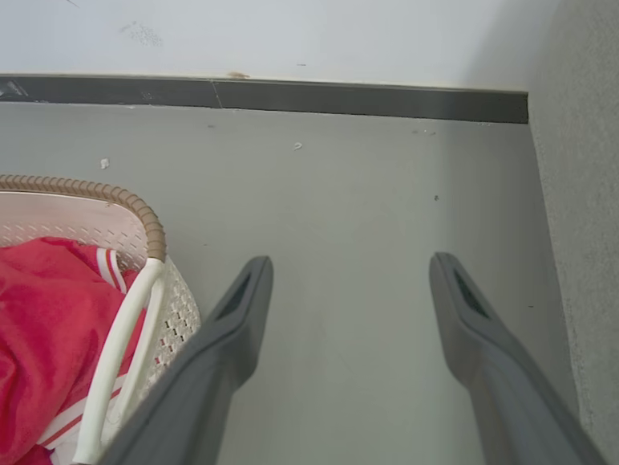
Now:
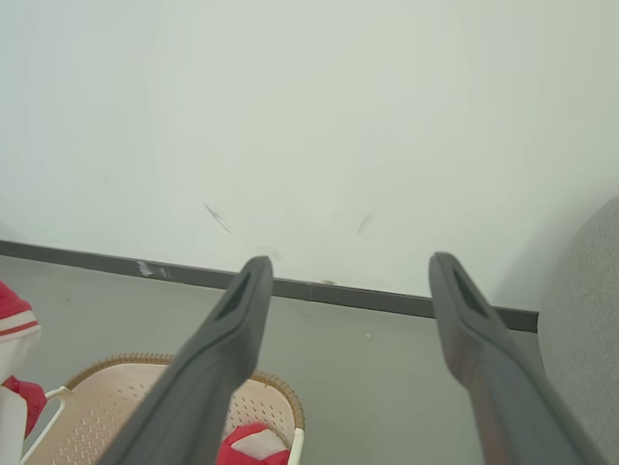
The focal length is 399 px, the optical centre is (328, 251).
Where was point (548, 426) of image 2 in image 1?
on the gripper
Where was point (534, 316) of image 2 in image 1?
[521, 97]
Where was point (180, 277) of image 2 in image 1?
[40, 93]
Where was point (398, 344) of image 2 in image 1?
[338, 154]
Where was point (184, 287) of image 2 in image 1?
[49, 108]
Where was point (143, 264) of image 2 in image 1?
out of view
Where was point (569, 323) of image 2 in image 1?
[588, 60]
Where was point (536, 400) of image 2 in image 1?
on the gripper
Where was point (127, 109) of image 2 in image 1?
out of view
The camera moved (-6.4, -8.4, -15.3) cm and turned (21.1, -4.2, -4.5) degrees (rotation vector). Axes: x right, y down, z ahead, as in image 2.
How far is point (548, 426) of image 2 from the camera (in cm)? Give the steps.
Match in image 1: it moves with the camera, so can't triangulate
Depth ≈ 6.1 cm
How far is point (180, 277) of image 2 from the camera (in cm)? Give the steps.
Match in image 1: (40, 93)
Lens distortion: too large to triangulate
Depth ≈ 77.9 cm
